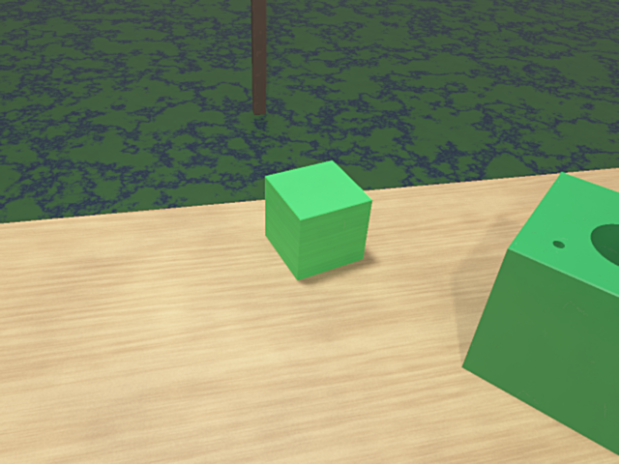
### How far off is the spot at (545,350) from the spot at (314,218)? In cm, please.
approx. 12 centimeters

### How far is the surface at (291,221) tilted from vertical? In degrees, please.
approx. 0°

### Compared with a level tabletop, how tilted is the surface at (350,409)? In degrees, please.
approx. 0°

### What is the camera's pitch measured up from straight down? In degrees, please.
approx. 51°

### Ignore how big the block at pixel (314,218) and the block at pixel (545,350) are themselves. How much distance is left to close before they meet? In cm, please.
approx. 8 centimeters

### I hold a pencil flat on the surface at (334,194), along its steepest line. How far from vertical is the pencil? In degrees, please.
approx. 90°

